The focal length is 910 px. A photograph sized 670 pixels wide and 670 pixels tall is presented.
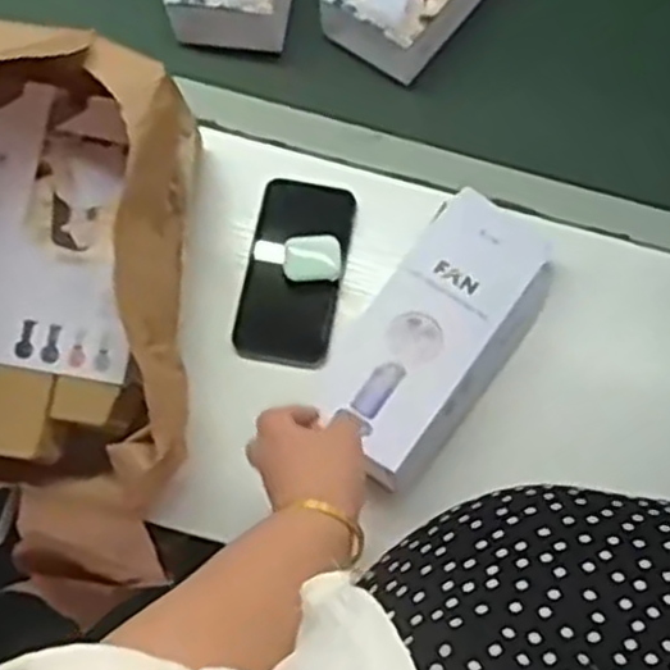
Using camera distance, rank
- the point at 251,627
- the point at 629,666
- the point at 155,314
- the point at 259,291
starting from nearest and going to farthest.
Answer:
1. the point at 629,666
2. the point at 251,627
3. the point at 155,314
4. the point at 259,291

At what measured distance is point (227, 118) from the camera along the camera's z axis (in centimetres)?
83.2

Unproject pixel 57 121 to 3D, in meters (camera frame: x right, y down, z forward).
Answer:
(-0.212, -0.163, 0.747)

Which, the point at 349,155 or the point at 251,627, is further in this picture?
the point at 349,155

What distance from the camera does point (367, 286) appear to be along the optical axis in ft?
2.534

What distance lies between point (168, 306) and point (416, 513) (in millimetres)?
248

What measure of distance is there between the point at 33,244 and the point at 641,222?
1.625 feet

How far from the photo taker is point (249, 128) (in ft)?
2.733

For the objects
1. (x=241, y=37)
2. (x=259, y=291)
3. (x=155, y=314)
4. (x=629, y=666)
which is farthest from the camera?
(x=241, y=37)

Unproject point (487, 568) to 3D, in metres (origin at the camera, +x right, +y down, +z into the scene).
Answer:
(0.058, 0.088, 0.335)

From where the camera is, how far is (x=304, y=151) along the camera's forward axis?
0.824 meters

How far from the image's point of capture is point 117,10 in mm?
864

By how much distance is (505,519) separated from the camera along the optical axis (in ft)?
1.179

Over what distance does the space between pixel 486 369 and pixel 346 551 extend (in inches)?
9.33

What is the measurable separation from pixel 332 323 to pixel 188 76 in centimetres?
27.3

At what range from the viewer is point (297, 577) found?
505 millimetres

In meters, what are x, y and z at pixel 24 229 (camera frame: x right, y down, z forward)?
(-0.232, -0.077, 0.726)

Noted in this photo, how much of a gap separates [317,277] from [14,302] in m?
0.232

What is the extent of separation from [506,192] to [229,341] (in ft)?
0.872

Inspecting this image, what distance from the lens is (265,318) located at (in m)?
0.773

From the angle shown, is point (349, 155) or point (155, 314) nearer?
point (155, 314)

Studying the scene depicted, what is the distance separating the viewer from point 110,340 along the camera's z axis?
28.01 inches
